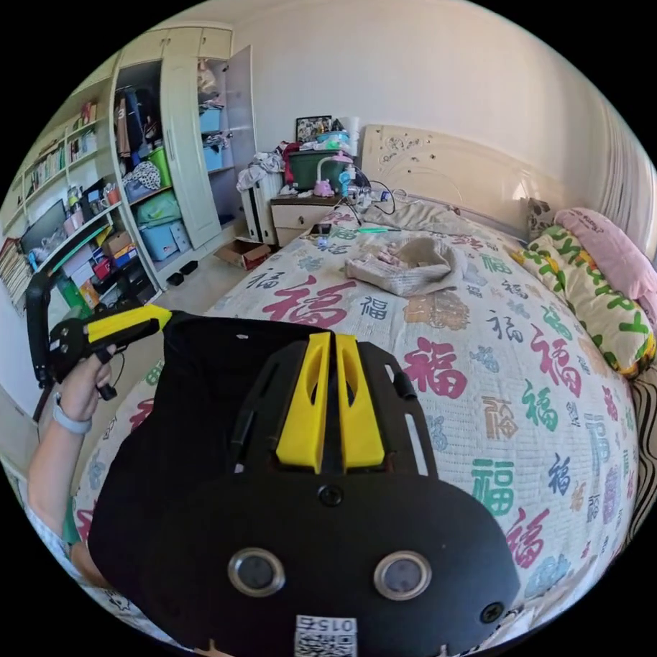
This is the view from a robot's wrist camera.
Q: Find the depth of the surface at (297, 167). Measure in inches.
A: It's roughly 46.5 inches from the lens.
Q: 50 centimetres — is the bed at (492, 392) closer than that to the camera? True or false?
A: true
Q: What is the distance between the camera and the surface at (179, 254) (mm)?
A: It's about 1515 millimetres away.
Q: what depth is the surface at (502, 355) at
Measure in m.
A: I'd say 0.324 metres.
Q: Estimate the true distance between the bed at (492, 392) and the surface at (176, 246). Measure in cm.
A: Around 227.2 centimetres, point to point.
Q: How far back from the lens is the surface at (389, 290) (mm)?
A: Close to 471 millimetres.
